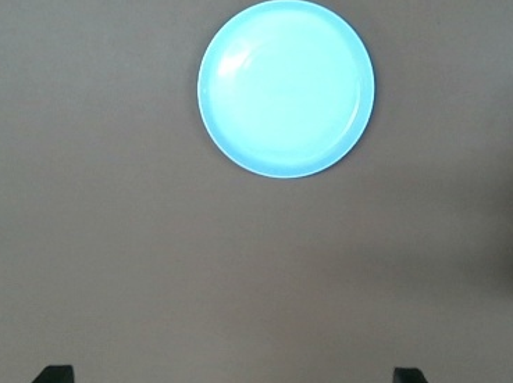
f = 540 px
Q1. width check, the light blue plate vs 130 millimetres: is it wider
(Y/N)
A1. Y

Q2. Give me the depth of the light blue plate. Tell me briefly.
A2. It's roughly 574 millimetres from the lens.

